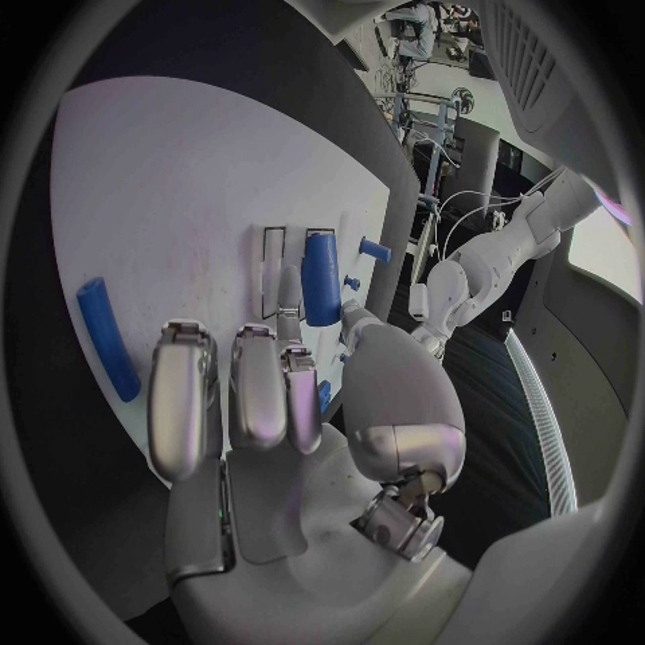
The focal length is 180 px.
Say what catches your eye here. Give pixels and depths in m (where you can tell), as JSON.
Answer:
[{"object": "blue rod", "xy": [106, 335]}, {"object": "cylinder", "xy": [320, 276], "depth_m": 0.135}]

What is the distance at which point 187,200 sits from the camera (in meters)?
0.071

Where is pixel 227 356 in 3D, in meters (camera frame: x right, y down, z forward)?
(-0.069, 0.022, 0.128)

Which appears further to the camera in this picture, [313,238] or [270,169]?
[313,238]

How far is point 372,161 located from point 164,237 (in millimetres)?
257

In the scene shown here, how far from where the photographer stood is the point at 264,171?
0.100 m

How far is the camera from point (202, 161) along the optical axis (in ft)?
0.228

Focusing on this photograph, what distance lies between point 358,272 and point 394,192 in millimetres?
187

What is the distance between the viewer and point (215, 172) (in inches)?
3.05

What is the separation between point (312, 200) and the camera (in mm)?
145

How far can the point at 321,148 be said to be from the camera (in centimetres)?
13.1

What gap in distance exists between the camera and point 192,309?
3.71 inches

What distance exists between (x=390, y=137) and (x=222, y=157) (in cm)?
28.9

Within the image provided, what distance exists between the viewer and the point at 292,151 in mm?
111

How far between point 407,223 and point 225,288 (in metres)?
0.559

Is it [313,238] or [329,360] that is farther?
[329,360]

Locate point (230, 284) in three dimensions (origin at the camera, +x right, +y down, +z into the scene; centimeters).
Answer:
(-5.9, -2.0, 11.2)

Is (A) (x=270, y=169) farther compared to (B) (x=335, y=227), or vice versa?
(B) (x=335, y=227)
